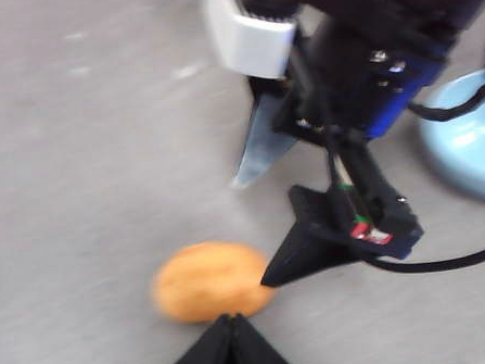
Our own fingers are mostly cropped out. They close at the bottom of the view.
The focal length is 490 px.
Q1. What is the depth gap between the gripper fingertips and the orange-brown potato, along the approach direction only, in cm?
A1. approximately 23.2 centimeters

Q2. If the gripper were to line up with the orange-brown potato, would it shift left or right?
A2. left

